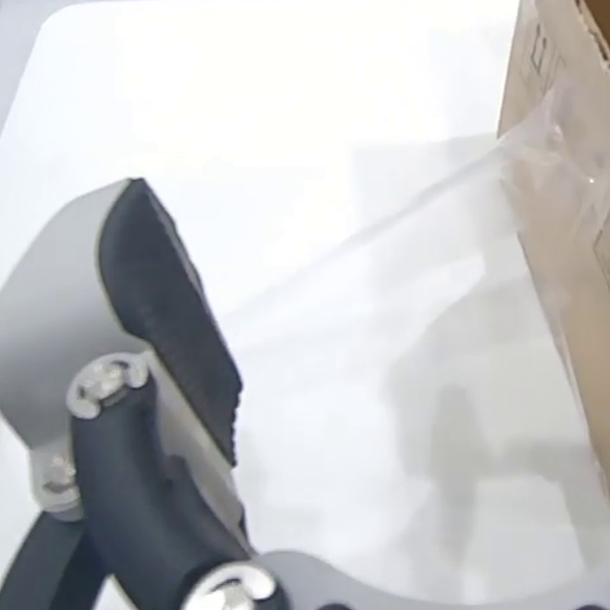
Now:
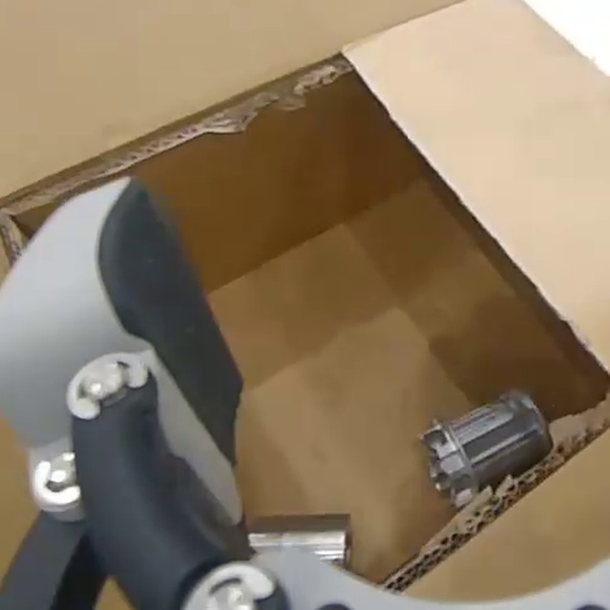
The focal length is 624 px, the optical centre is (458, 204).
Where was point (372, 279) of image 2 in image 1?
out of view
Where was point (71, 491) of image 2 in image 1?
on the gripper
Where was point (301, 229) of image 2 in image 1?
out of view
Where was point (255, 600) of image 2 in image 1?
on the gripper
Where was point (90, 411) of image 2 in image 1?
on the gripper
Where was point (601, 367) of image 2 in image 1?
out of view
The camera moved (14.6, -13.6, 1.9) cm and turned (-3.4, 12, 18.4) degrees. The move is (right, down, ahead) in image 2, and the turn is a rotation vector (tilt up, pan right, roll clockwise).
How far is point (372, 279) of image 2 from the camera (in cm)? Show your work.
In image 1: out of view, so can't triangulate
Depth by eye ≈ 44.0 cm
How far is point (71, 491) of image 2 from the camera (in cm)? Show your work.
In image 1: it moves with the camera, so can't triangulate
Depth by eye ≈ 7.3 cm
